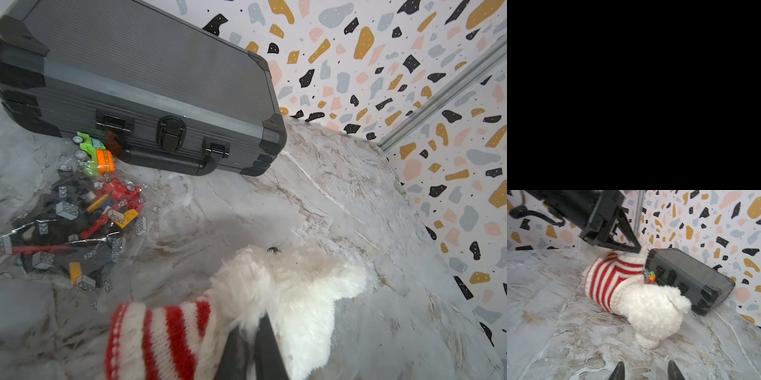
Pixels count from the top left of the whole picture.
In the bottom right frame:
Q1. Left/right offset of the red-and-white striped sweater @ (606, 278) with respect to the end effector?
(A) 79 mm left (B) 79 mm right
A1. A

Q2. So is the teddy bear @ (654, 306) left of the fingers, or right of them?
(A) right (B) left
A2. A

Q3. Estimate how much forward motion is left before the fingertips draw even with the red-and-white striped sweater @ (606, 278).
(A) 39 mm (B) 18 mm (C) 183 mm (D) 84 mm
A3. C

